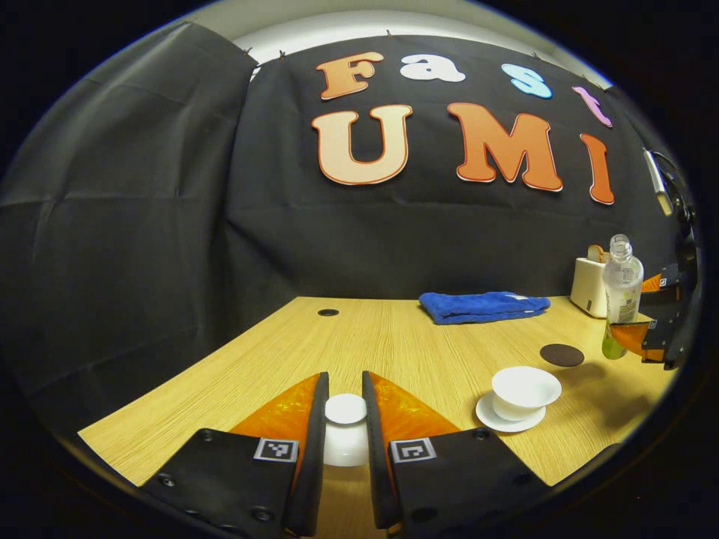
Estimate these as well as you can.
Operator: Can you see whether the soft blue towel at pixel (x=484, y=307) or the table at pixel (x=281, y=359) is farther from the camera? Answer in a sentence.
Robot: Between the table at pixel (x=281, y=359) and the soft blue towel at pixel (x=484, y=307), the one that lies farther from the camera is the soft blue towel.
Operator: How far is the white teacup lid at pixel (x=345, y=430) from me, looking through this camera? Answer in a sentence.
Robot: The distance between the lens and the white teacup lid at pixel (x=345, y=430) is 0.089 metres.
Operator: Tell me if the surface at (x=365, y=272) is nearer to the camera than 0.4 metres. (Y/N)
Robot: N
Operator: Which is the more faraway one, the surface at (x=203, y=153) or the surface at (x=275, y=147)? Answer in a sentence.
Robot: Of the two, the surface at (x=203, y=153) and the surface at (x=275, y=147), the farther is the surface at (x=275, y=147).
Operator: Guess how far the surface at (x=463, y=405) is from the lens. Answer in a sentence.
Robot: The surface at (x=463, y=405) appears at a camera distance of 0.246 metres.
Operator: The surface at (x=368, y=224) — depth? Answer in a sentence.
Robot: The range from the camera to the surface at (x=368, y=224) is 0.717 metres.
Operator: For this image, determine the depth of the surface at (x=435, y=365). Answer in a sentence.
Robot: The surface at (x=435, y=365) appears at a camera distance of 0.364 metres.
